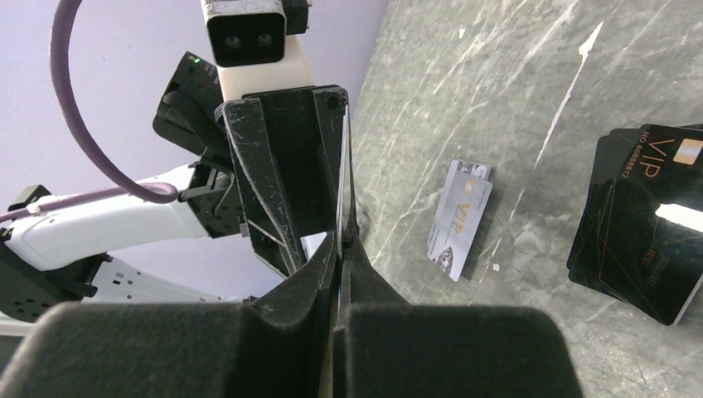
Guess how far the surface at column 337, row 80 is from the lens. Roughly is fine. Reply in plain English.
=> In this image, the depth of the surface at column 337, row 80 is roughly 72 centimeters.
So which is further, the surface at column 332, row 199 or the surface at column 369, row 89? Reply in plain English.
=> Depth comparison of the surface at column 332, row 199 and the surface at column 369, row 89: the farther is the surface at column 369, row 89.
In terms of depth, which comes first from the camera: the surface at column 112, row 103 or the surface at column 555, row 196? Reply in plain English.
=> The nearer to the camera, of the surface at column 112, row 103 and the surface at column 555, row 196, is the surface at column 555, row 196.
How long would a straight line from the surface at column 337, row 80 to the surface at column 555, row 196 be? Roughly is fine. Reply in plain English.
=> From the surface at column 337, row 80 to the surface at column 555, row 196 it is 56 centimeters.
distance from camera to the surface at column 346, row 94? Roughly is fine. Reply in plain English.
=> The camera is separated from the surface at column 346, row 94 by 22 centimeters.
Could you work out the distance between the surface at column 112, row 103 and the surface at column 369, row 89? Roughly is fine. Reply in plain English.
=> Taking depth into account, the surface at column 112, row 103 and the surface at column 369, row 89 are 46 centimeters apart.
